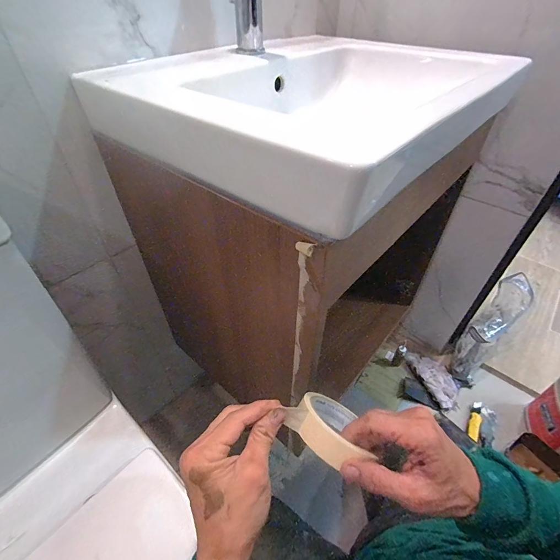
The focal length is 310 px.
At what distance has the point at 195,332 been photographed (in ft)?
2.65

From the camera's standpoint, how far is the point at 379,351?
3.543 feet

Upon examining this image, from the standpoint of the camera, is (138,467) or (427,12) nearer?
(138,467)

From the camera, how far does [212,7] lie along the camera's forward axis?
519mm

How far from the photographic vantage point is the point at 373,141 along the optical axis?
2.244 feet

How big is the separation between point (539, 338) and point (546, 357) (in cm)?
8.2

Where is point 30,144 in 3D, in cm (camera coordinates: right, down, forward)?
(-34.0, -18.5, 42.3)

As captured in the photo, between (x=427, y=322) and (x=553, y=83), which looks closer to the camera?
(x=553, y=83)

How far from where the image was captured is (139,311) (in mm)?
711

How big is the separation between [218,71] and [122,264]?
1.290 ft

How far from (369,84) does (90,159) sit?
21.37 inches

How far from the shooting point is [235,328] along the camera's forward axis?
2.691 feet

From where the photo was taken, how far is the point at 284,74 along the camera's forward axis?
0.53 meters

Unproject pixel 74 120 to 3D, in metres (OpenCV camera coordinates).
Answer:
(-0.294, -0.227, 0.444)

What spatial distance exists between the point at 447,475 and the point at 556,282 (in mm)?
1509

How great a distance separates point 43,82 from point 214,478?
0.51 metres

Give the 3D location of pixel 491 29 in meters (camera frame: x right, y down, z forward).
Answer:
(0.423, -0.502, 0.622)

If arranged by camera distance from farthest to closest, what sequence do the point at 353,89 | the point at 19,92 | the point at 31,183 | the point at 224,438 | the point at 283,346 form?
the point at 283,346
the point at 353,89
the point at 31,183
the point at 19,92
the point at 224,438

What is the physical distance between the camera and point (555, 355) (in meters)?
1.09

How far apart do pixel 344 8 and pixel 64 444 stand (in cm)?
105.4

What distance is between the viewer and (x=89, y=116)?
44.4 cm

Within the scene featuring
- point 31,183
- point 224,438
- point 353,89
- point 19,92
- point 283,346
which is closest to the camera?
point 224,438

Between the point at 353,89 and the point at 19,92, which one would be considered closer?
the point at 19,92
